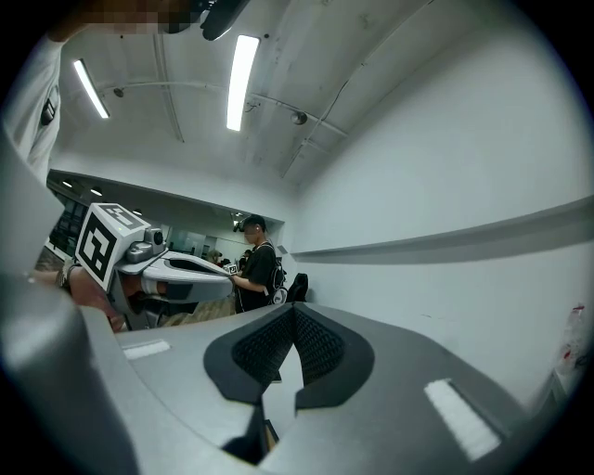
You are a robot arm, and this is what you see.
proximity winner the point at column 273, row 179 vs the point at column 342, row 165	The point at column 342, row 165
the point at column 327, row 222 camera depth	173 cm
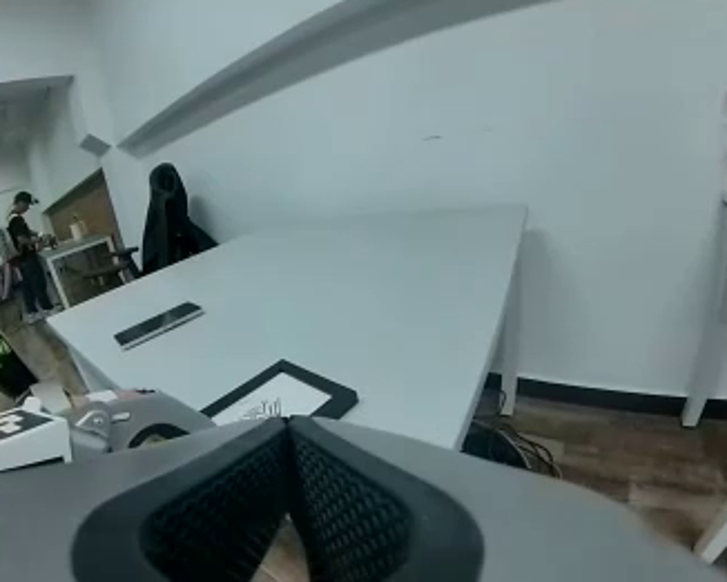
proximity winner the point at column 175, row 322 vs the point at column 56, row 404	The point at column 56, row 404
the point at column 266, row 52 camera depth	111 cm
